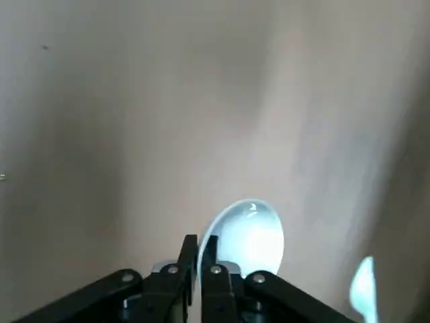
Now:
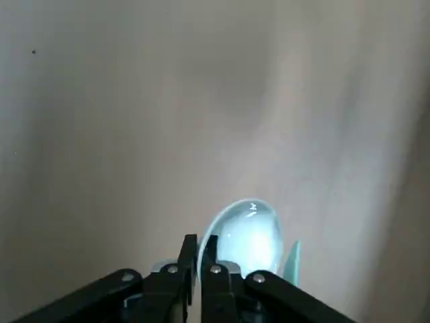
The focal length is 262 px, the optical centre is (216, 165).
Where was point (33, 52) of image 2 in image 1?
[45, 47]
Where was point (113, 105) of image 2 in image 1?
[119, 100]
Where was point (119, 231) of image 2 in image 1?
[122, 218]
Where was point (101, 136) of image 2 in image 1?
[107, 129]
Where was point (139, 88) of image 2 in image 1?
[144, 84]
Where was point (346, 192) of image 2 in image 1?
[336, 187]
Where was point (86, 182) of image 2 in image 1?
[92, 172]
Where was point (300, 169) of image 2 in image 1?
[294, 165]
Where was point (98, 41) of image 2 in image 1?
[106, 38]
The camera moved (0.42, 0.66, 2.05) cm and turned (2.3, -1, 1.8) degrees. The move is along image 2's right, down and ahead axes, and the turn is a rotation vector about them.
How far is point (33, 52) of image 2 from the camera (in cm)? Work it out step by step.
In image 1: (45, 47)
Lens distortion: small
Corrected for the turn = (45, 47) rotated by (-2.3, 1, -1.8) degrees = (51, 66)
Parallax in x = 51 - 33 = 18 px
Pixels from centre = 51 - 216 = -165 px
Depth = (focal length · move right - pixels from centre · move ahead) / parallax = (262 · 0.42 - (-165) · 2.05) / 18 = (110.04 - (-338.25)) / 18 = 448.29 / 18 = 24.9 cm
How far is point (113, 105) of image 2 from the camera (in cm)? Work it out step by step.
In image 1: (119, 100)
Lens distortion: small
Corrected for the turn = (119, 100) rotated by (-2.3, 1, -1.8) degrees = (123, 114)
Parallax in x = 123 - 113 = 10 px
Pixels from centre = 123 - 216 = -93 px
Depth = (focal length · move right - pixels from centre · move ahead) / parallax = (262 · 0.42 - (-93) · 2.05) / 10 = (110.04 - (-190.65)) / 10 = 300.69 / 10 = 30.1 cm
